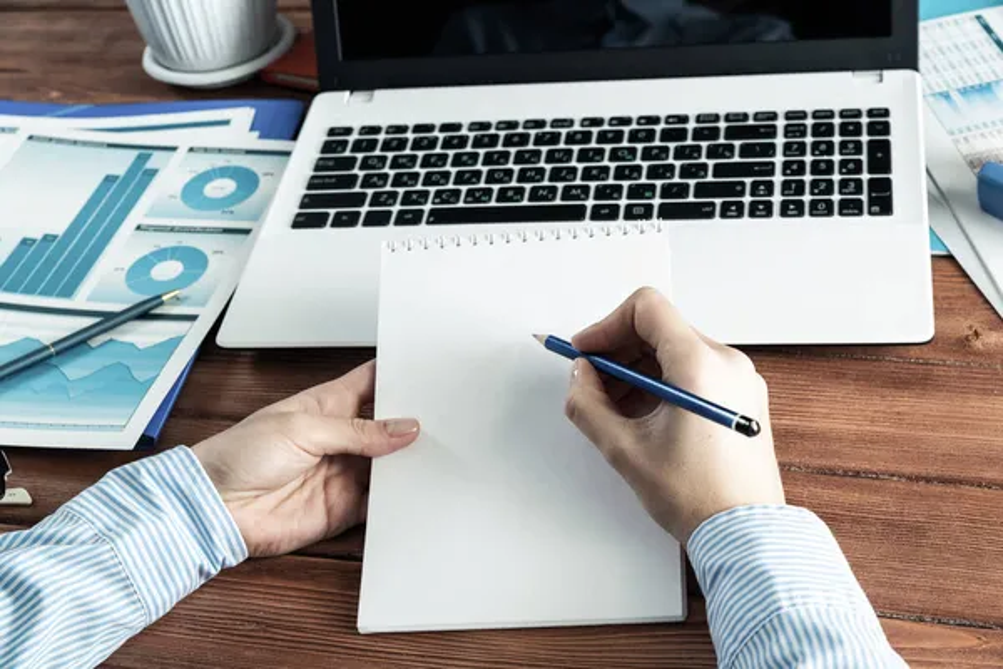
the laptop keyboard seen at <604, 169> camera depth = 1.05m
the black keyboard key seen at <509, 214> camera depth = 1.04m
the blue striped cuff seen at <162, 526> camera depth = 0.89m
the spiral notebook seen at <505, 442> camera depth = 0.90m
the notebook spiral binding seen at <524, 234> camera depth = 0.97m
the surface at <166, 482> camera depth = 0.91m
